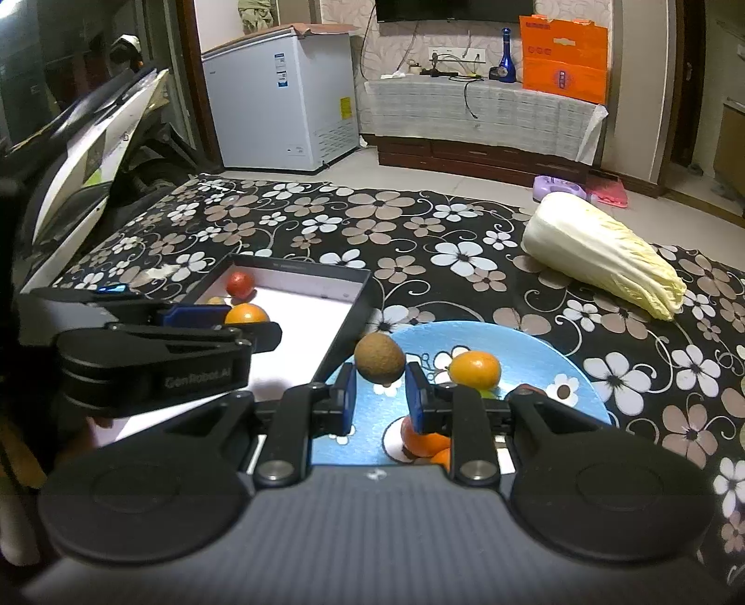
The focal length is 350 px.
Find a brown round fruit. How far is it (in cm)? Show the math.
Location: (380, 359)
Endpoints: (359, 340), (398, 379)
Apparent size = √((398 − 359)² + (379 − 340)²) = 55 px
Physical size ≈ 2.4 cm
Distance from the camera = focal length × physical size / apparent size = 350 × 2.4 / 55 = 15.3 cm
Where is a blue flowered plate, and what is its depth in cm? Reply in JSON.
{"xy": [526, 345], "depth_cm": 24.8}
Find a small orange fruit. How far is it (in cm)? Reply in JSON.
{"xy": [475, 370], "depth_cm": 23.4}
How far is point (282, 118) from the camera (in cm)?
175.0
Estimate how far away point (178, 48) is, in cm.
162.7
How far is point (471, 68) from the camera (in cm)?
169.8
